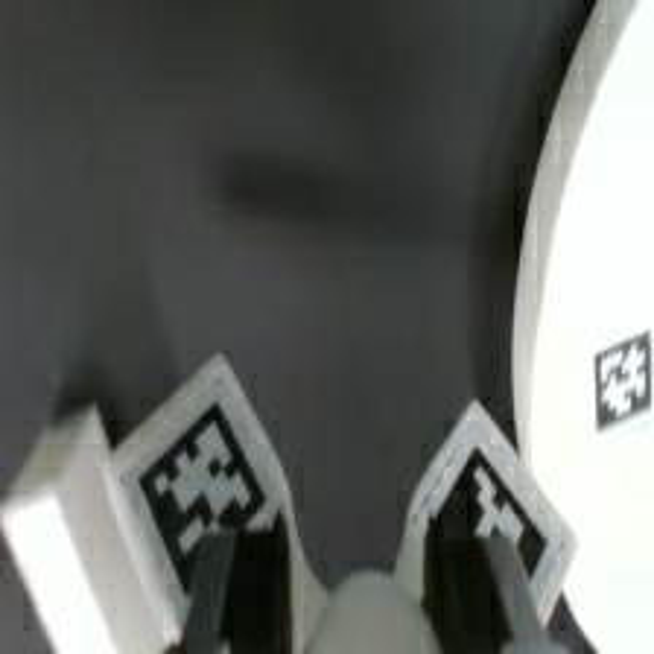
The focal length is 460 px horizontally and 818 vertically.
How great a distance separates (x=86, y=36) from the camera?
0.14 m

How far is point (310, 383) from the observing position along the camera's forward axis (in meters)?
0.17

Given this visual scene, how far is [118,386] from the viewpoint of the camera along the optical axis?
0.17 m

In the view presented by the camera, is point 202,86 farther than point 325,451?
No

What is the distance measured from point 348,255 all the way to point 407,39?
1.71 inches

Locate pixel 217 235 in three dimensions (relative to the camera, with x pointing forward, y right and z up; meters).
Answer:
(0.157, -0.039, 0.017)

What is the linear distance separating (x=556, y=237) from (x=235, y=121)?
0.10 m

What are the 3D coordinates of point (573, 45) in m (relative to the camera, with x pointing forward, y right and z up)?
(0.146, 0.076, 0.049)

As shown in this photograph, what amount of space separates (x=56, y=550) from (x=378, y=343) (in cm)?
11.2

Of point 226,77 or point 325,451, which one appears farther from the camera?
point 325,451

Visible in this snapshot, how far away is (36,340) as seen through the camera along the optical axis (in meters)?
0.16

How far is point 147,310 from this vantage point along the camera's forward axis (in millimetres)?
163

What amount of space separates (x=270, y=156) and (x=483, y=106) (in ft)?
0.23

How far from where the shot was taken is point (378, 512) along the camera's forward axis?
0.598 ft

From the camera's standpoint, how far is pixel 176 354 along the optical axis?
0.546ft

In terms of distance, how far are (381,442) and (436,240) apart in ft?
0.16

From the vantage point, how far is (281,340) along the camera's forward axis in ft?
0.54

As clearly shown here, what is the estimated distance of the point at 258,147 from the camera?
15.1cm

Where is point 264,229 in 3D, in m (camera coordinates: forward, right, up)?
(0.157, -0.023, 0.018)

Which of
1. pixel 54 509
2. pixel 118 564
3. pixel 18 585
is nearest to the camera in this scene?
pixel 54 509

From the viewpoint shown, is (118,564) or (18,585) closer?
(118,564)

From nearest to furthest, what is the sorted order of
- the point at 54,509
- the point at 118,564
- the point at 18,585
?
1. the point at 54,509
2. the point at 118,564
3. the point at 18,585
